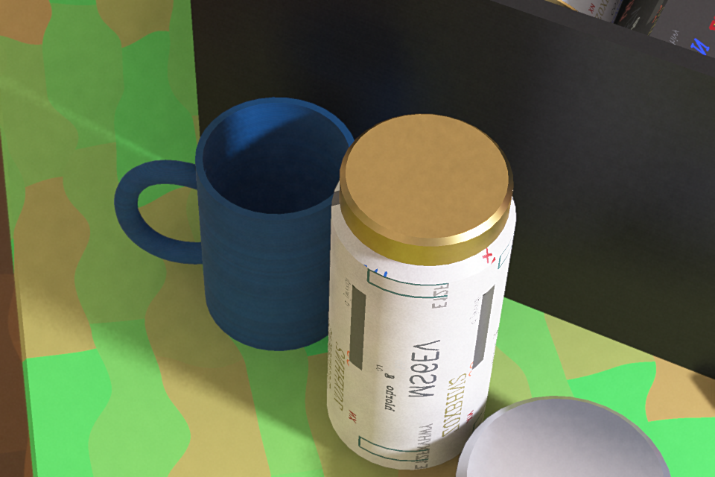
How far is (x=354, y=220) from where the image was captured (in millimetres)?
574

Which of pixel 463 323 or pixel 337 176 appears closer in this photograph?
pixel 463 323

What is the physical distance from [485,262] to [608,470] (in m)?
0.115

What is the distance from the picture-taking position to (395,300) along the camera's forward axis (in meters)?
0.586

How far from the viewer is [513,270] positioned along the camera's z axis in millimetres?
721

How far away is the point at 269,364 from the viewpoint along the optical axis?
71.2 centimetres

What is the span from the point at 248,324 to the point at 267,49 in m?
0.117

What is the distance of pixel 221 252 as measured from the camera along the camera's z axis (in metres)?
0.676

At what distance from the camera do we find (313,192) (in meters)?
0.724

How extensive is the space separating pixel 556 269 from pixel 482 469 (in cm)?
10.6

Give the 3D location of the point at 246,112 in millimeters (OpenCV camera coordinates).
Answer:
(-46, -52, 685)

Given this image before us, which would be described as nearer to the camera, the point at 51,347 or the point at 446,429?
the point at 446,429

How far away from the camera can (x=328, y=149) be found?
0.695 metres

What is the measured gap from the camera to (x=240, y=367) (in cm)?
71.0

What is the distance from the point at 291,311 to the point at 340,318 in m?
0.077

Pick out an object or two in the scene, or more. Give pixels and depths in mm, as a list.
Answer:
- mug [246,247]: 663 mm

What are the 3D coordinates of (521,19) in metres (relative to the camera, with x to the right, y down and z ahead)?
(0.060, -0.081, 0.610)
